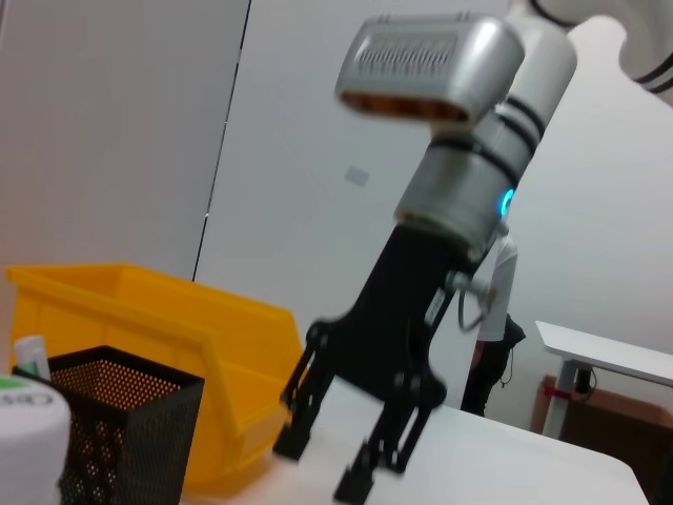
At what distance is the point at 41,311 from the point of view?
1.616ft

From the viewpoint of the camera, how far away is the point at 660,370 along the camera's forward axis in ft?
6.370

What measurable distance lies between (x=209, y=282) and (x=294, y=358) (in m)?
0.396

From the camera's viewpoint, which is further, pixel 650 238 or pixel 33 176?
pixel 650 238

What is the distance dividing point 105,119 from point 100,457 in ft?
1.441

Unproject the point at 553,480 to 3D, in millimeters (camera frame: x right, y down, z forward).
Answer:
(225, 227, 651)

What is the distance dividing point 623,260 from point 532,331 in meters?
0.448

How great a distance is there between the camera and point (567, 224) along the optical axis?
2.598 meters

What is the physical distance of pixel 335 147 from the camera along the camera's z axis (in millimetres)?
873

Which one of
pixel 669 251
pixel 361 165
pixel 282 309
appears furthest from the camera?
pixel 669 251

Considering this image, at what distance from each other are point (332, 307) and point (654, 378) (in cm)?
136.0

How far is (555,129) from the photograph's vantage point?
2.598 meters

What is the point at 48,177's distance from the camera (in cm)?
60.2

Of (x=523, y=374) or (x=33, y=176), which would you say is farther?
(x=523, y=374)

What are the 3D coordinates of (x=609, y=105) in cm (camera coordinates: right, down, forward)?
(109.9, -58.9, 254.3)

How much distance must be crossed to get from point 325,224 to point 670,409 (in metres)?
2.417

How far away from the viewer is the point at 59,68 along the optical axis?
0.581 m

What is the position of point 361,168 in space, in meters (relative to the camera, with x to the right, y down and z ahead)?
(0.043, -0.117, 0.867)

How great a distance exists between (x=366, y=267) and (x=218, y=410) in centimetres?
46.1

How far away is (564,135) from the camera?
8.502ft

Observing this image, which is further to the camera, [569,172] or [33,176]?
[569,172]

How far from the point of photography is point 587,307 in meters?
2.582

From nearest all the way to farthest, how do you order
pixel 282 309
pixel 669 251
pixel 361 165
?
pixel 282 309, pixel 361 165, pixel 669 251
